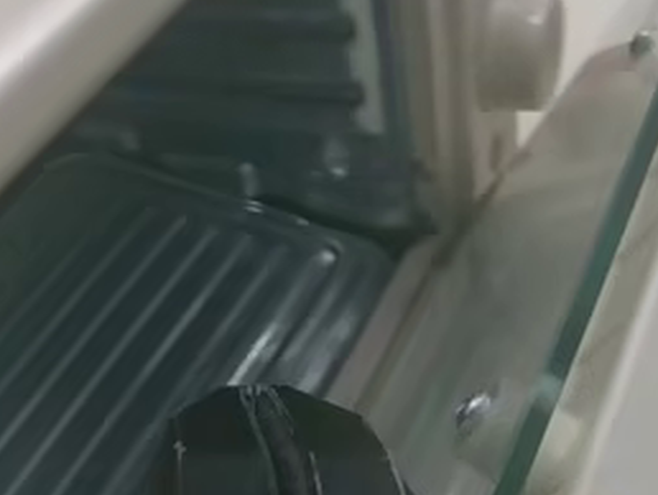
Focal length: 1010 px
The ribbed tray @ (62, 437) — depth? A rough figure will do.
29 cm.
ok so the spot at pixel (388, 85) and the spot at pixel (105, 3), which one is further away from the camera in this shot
The spot at pixel (388, 85) is more distant.
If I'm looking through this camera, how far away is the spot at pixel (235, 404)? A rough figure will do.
The camera is 8 cm from the spot at pixel (235, 404).
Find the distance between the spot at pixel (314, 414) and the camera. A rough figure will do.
8 cm, roughly.
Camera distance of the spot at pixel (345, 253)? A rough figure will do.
Depth: 34 cm.
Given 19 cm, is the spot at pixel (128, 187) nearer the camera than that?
nope
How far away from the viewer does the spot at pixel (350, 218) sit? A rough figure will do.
Around 35 cm.
